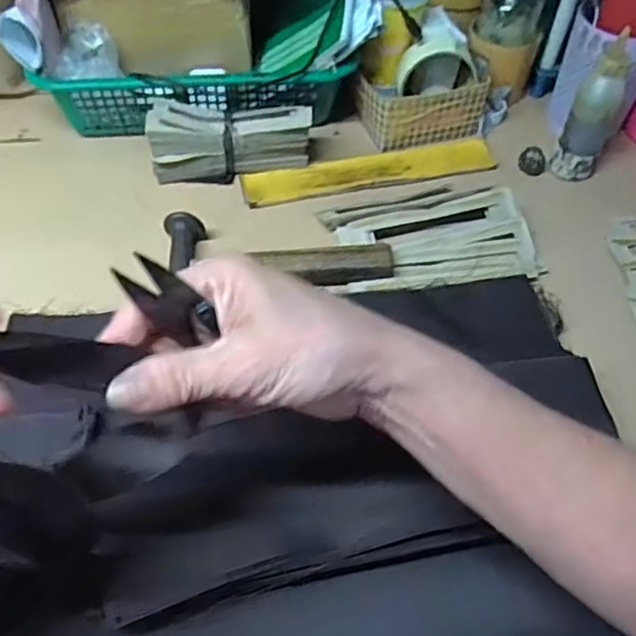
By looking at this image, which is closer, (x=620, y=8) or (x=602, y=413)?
(x=602, y=413)

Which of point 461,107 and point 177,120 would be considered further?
point 461,107

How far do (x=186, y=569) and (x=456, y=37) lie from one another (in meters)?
0.593

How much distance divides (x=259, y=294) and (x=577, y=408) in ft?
1.029

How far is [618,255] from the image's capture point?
607 millimetres

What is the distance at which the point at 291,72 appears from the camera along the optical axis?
0.646 m

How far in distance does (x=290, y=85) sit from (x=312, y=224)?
16.4 cm

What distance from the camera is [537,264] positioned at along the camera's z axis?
1.920 feet

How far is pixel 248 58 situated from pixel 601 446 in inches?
23.37

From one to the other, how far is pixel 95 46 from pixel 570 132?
0.502 meters

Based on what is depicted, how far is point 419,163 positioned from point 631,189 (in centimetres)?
22.1

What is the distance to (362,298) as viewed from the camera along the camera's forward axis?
545 millimetres

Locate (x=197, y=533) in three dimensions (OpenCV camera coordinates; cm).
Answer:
(-7.3, 13.1, 35.9)

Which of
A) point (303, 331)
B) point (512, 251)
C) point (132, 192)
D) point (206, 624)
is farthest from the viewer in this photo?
point (132, 192)

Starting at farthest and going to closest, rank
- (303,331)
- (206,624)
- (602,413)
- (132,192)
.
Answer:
(132,192) → (602,413) → (206,624) → (303,331)

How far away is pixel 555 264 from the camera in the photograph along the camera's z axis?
0.599 m

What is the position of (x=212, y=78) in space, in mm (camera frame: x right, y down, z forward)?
(-109, -245, 639)

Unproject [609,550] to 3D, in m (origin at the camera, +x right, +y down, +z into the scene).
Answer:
(0.125, 0.100, 0.262)

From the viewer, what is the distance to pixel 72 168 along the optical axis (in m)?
0.679

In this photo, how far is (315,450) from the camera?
0.379m

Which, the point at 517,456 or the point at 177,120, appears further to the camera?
the point at 177,120

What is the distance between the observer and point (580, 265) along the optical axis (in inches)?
23.56

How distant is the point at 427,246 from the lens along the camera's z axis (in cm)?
56.7
